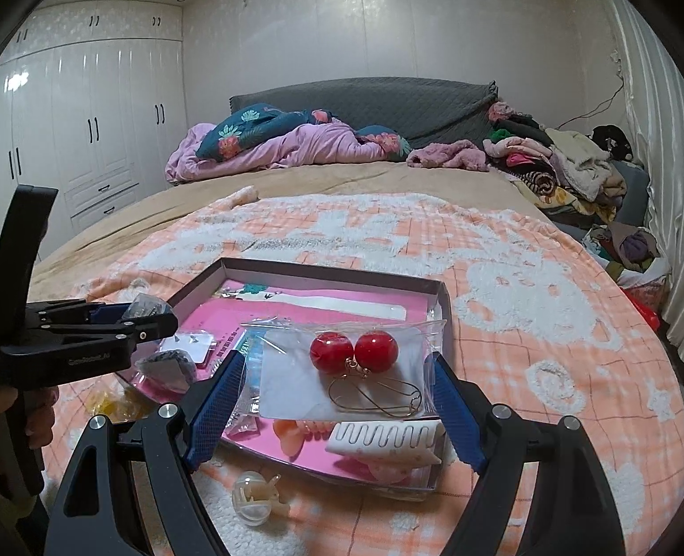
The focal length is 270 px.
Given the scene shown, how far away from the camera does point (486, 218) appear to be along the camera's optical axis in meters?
0.561

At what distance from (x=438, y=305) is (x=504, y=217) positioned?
1.470ft

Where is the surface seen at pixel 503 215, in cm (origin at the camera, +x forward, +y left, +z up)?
(58.3, -40.4, 15.8)

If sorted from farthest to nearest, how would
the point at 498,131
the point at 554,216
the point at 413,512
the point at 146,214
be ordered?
the point at 498,131 > the point at 554,216 > the point at 146,214 > the point at 413,512

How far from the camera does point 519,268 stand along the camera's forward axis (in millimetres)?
379

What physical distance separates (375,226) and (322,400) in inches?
18.48

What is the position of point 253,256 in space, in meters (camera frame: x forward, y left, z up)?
(0.444, 0.150, 0.038)

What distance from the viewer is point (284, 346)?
0.405 ft

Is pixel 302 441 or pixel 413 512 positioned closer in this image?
pixel 413 512

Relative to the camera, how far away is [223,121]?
1307mm

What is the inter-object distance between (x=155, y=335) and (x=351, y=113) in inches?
79.56

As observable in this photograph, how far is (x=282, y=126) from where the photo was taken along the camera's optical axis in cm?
137.0

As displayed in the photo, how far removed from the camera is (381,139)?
133.6 centimetres

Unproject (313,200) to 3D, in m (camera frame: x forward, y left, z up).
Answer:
(0.720, 0.078, 0.210)

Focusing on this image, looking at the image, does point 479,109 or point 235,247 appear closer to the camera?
point 235,247

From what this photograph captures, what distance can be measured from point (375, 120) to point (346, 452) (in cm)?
201.0

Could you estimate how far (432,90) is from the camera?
1.544 metres

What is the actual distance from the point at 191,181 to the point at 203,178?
0.345 feet

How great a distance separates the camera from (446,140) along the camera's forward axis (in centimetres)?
162.8

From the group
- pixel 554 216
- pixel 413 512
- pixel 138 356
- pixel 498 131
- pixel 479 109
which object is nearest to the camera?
pixel 413 512

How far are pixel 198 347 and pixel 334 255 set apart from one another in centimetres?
25.7

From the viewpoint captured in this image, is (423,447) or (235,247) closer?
(423,447)

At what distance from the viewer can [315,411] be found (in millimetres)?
105
